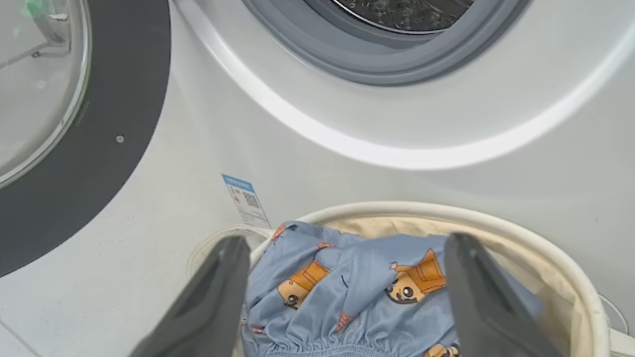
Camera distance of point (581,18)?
It's 31.0 centimeters away.

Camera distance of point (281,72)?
It's 53.9 centimeters away.

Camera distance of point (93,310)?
It's 79.6 centimeters away.

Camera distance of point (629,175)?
It's 33.2 centimeters away.

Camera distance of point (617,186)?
It's 34.4 centimeters away.

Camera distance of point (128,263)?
It's 86.9 centimeters away.

